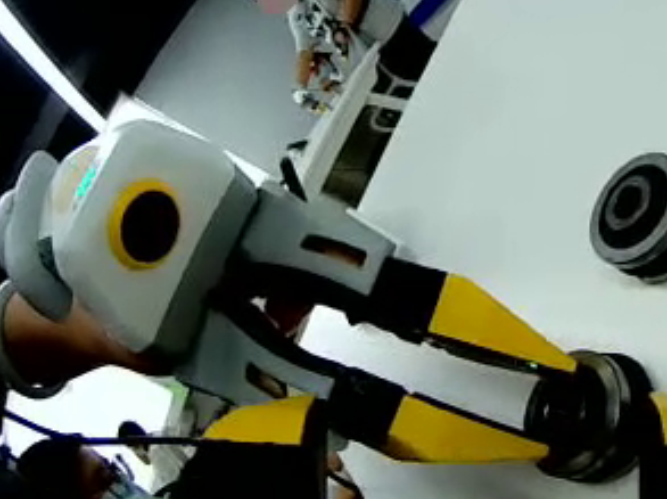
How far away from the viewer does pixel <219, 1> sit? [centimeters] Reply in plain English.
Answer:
Maybe 401 cm.
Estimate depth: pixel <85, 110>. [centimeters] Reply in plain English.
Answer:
The depth is 343 cm.
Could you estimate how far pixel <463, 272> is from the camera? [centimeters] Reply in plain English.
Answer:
28 cm or so.
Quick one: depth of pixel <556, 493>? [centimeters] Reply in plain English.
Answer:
14 cm.
